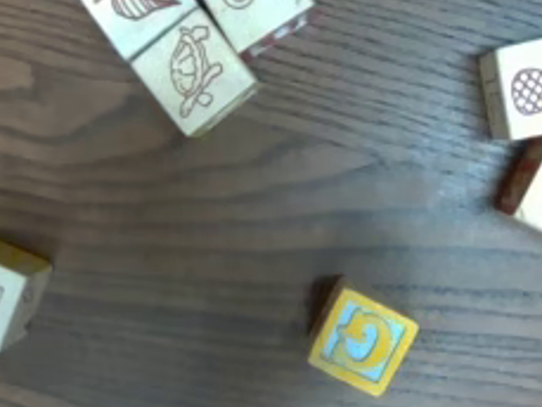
How far does the yellow cube lie from the point of view of this shot? Reply in plain English. The yellow cube sits about 0.27 meters away.
Tell me the width of the yellow cube in the real world. Reply in plain English. 0.03 meters, roughly.
